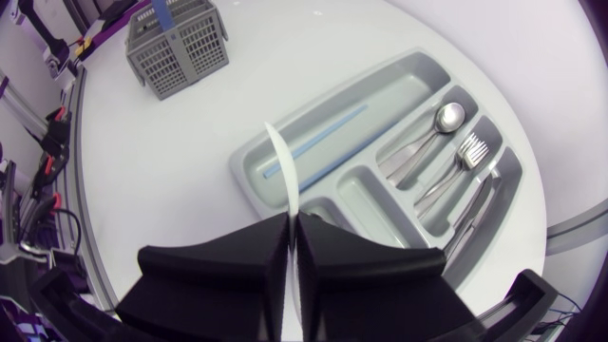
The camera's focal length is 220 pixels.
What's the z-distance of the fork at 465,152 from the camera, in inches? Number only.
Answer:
10.0
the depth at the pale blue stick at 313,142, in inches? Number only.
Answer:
10.8
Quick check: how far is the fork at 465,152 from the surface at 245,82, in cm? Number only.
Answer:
36.5
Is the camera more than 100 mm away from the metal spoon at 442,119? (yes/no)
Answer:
Yes.
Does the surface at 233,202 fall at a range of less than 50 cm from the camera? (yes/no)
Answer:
Yes.
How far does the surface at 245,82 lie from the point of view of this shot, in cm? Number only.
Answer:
32.5
